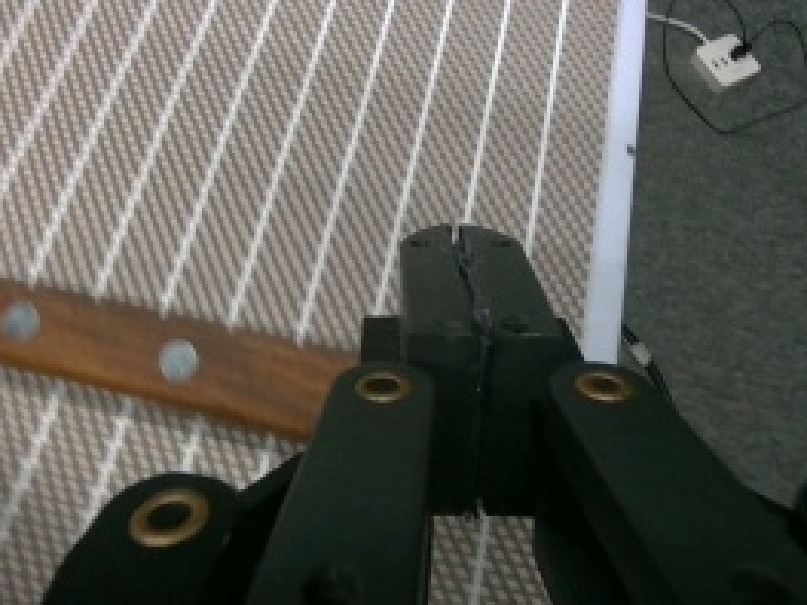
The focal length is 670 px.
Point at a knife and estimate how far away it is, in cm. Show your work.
Location: (246, 377)
Opposite edges: (35, 370), (53, 293)
Size in pixels = √((53 − 35)² + (370 − 293)²) = 79 px
Real size ≈ 1.4 cm
Distance = focal length × real size / size in pixels = 670 × 1.4 / 79 = 11.9 cm
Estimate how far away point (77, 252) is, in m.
0.124
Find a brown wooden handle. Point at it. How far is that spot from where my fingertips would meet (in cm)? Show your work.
Where the fingertips would meet: at (452, 279), depth ≈ 11.2 cm
Brown wooden handle: at (77, 340), depth ≈ 11.2 cm
Forward = object depth − fingertip depth = 11.2 − 11.2 = 0.0 cm
Right of the fingertips ≈ -6.3 cm
Down from the fingertips ≈ 1.1 cm
Straight-line distance = √(forward² + right² + down²) = √(0.0² + (-6.3)² + 1.1²) = 6.4 cm
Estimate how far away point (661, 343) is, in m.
0.794
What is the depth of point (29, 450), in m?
0.111
